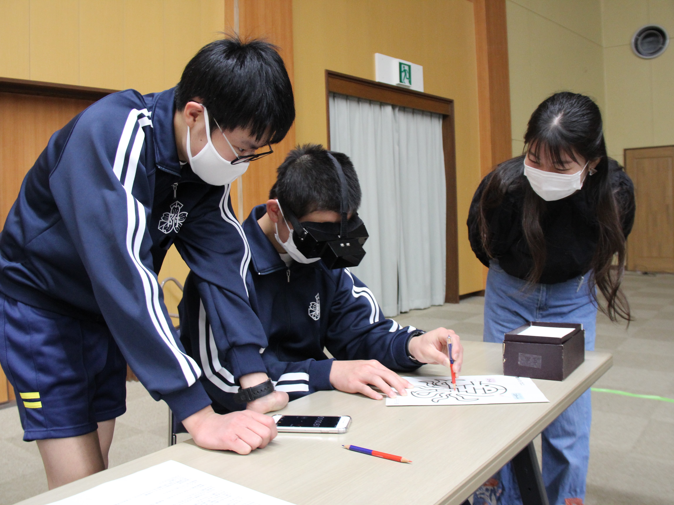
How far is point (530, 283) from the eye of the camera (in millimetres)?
1573

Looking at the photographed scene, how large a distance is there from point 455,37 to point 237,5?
3.02 meters

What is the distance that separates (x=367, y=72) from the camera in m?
4.92

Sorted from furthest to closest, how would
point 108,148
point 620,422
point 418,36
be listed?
point 418,36
point 620,422
point 108,148

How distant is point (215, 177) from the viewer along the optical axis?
3.50 ft

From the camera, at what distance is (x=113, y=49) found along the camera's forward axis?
3.34 metres

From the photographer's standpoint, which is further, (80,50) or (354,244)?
(80,50)

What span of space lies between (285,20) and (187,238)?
11.1 ft

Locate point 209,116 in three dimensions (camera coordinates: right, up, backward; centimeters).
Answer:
(-23, 24, -97)

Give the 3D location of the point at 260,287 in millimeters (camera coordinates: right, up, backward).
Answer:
(-189, -86, -1353)

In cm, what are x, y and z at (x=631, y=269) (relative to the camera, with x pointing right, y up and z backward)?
(495, -29, -914)

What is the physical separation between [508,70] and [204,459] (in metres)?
6.78

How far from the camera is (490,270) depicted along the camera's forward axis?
1762 mm

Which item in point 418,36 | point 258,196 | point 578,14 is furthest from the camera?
point 578,14

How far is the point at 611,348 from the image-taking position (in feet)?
13.3

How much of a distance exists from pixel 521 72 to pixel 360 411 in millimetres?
6879

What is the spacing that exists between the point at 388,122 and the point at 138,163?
4535mm

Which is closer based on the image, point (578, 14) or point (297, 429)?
point (297, 429)

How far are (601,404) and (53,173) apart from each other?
2883 mm

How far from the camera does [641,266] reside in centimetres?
902

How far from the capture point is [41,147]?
328 centimetres

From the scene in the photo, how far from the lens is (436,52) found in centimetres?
571

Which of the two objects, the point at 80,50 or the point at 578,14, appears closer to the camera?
the point at 80,50
